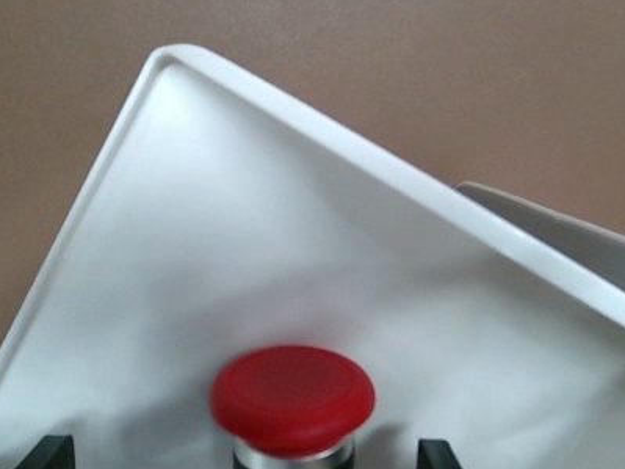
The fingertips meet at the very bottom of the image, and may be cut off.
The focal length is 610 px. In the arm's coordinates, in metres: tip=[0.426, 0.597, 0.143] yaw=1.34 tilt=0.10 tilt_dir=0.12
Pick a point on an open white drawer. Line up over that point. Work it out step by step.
Open white drawer: pixel (102, 217)
Spot straight below the gripper: (252, 457)
Offset right in the image ≈ -0.033 m
Offset up in the image ≈ 0.067 m
Image right, in the arm's axes = (cos(yaw), sin(yaw)) = (cos(1.34), sin(1.34)) = (0.229, 0.973)
Image up, in the arm's axes = (-sin(yaw), cos(yaw)) = (-0.973, 0.229)
Move = offset right × image right + offset up × image up = -0.033 × (0.229, 0.973) + 0.067 × (-0.973, 0.229) = (-0.073, -0.017) m
New position = tip + move = (0.426, 0.597) + (-0.073, -0.017) = (0.353, 0.580) m
Distance to move = √((-0.073)² + (-0.017)²) = 0.075 m
Lined up already (within 0.02 m)? 0.075 ≥ 0.02, so no
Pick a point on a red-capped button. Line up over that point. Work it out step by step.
Red-capped button: pixel (292, 400)
Spot straight below the gripper: (252, 457)
Offset right in the image ≈ 0.011 m
Offset up in the image ≈ 0.025 m
Image right, in the arm's axes = (cos(yaw), sin(yaw)) = (cos(1.34), sin(1.34)) = (0.229, 0.973)
Image up, in the arm's axes = (-sin(yaw), cos(yaw)) = (-0.973, 0.229)
Move = offset right × image right + offset up × image up = 0.011 × (0.229, 0.973) + 0.025 × (-0.973, 0.229) = (-0.022, 0.016) m
New position = tip + move = (0.426, 0.597) + (-0.022, 0.016) = (0.404, 0.613) m
Distance to move = √((-0.022)² + 0.016²) = 0.027 m
Lined up already (within 0.02 m)? 0.027 ≥ 0.02, so no
